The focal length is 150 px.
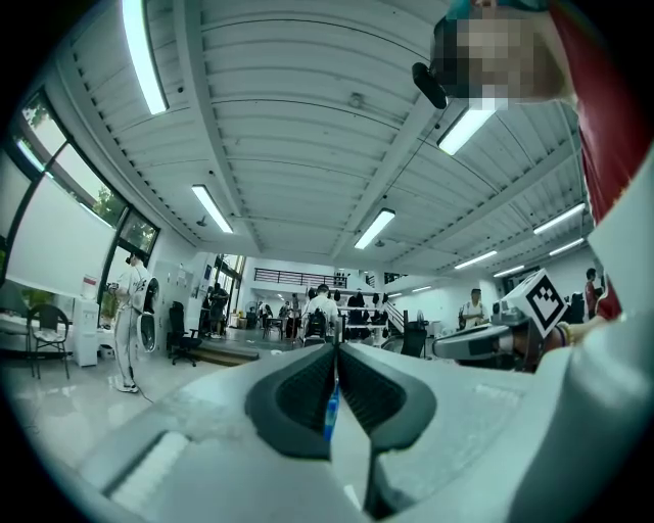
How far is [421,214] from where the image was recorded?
224.4 centimetres

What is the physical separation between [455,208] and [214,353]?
513.7 cm

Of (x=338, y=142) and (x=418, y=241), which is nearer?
(x=338, y=142)

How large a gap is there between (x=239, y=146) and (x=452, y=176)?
8.234 feet

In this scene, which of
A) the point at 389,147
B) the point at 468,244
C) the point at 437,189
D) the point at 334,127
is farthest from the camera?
the point at 468,244

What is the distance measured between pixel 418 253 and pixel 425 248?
0.830 feet

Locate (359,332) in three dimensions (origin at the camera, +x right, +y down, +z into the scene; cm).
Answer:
(66.9, 159.9, 342.2)

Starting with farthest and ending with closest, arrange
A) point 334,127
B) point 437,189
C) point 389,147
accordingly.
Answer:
point 437,189, point 389,147, point 334,127

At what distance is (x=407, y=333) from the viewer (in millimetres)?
2202

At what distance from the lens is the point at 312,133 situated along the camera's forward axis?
1221 millimetres

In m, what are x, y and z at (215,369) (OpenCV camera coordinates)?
(-2.038, 1.849, 2.023)

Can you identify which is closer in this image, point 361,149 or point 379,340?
point 361,149

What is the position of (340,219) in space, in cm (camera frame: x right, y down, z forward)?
(17.4, -78.9, 259.0)

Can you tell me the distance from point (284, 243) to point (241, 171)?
2.063m

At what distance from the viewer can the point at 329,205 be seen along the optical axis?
7.463 feet

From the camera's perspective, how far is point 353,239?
3.157 meters

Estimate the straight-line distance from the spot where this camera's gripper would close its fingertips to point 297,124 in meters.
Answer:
1.734

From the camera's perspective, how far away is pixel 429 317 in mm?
4777

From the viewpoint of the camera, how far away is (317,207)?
2.328m

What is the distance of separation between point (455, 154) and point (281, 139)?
185.8cm

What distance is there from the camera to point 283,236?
3.247 m

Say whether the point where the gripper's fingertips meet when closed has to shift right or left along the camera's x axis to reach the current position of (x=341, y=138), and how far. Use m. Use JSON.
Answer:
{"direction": "right", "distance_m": 0.101}

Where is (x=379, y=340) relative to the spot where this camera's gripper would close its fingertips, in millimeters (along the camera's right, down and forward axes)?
(1103, 1679, 3103)

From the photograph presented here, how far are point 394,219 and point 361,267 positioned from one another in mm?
1817

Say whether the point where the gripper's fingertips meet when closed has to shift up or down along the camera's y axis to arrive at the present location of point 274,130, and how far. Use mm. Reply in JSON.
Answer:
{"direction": "up", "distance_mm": 1367}

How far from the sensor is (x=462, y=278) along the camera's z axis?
4.165 m

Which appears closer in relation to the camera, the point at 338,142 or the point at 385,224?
the point at 338,142
